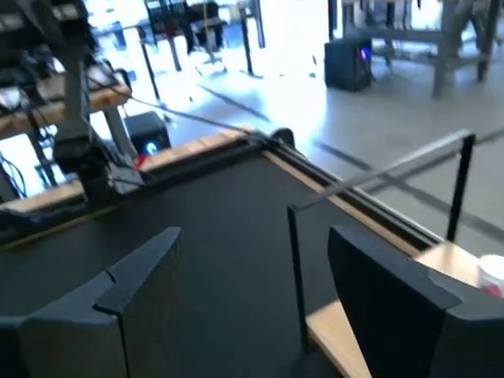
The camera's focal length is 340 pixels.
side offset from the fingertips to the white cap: right: 8 inches
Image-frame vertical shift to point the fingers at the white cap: down
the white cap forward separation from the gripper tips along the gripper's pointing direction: 5 inches
